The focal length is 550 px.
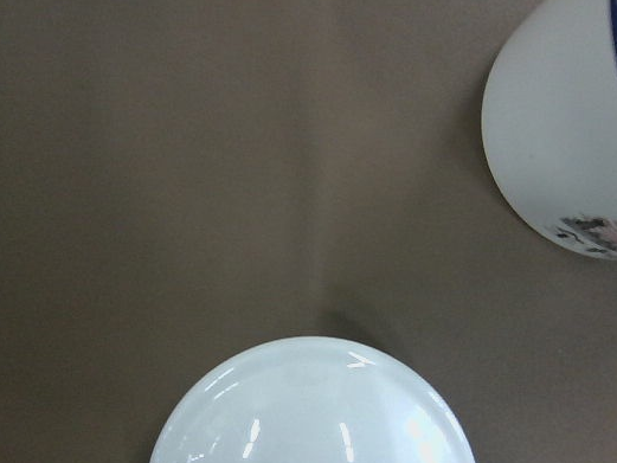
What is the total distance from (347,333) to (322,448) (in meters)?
0.05

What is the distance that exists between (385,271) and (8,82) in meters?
0.16

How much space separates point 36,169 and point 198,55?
7.5 cm

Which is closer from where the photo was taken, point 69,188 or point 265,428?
point 265,428

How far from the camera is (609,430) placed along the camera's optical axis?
0.20 metres

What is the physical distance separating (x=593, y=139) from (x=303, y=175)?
9.9 cm

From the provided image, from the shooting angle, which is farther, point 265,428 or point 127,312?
point 127,312

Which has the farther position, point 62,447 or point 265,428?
point 62,447

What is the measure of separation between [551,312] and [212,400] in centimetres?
12.7

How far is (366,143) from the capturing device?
0.679 feet

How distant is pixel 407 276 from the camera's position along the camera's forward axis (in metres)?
0.20

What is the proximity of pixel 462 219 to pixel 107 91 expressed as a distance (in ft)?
0.46

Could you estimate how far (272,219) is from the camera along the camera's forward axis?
0.20 metres

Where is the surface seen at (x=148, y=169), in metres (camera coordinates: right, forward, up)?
(-0.060, 0.205, 0.023)

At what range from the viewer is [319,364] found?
179 millimetres

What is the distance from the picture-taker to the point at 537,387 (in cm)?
20.5

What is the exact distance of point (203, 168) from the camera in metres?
0.20

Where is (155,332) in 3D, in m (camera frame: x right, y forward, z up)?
(-0.057, 0.202, -0.038)

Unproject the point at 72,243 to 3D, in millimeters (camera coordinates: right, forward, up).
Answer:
(-89, 203, -4)

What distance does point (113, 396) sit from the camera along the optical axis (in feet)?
0.66

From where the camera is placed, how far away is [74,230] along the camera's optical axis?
0.20 m
